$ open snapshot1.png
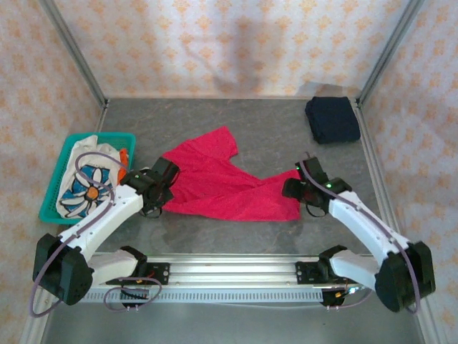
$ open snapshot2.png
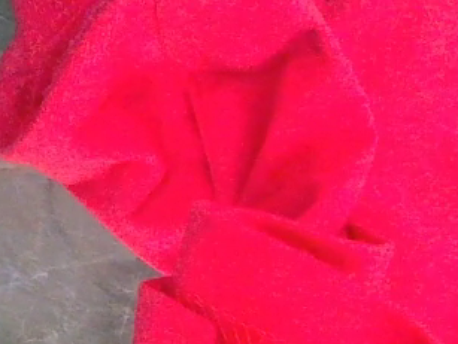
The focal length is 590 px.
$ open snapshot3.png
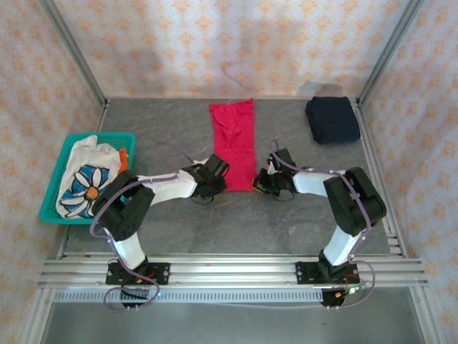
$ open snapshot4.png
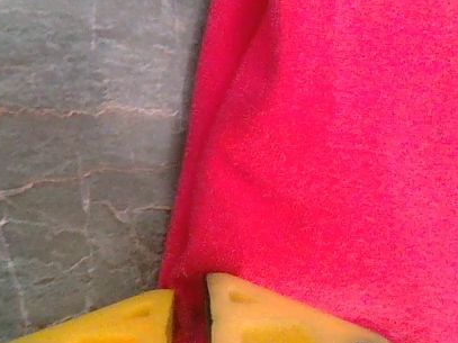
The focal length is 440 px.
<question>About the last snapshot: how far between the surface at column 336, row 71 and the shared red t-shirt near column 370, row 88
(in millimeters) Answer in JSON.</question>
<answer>{"result_mm": 11}</answer>
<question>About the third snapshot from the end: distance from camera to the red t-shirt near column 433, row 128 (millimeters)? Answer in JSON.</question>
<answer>{"result_mm": 185}</answer>
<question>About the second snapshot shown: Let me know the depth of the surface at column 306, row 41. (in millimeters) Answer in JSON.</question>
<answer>{"result_mm": 170}</answer>
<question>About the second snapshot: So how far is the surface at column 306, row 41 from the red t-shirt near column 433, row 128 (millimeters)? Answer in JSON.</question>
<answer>{"result_mm": 49}</answer>
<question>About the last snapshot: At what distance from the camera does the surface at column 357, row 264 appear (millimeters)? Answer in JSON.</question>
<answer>{"result_mm": 112}</answer>
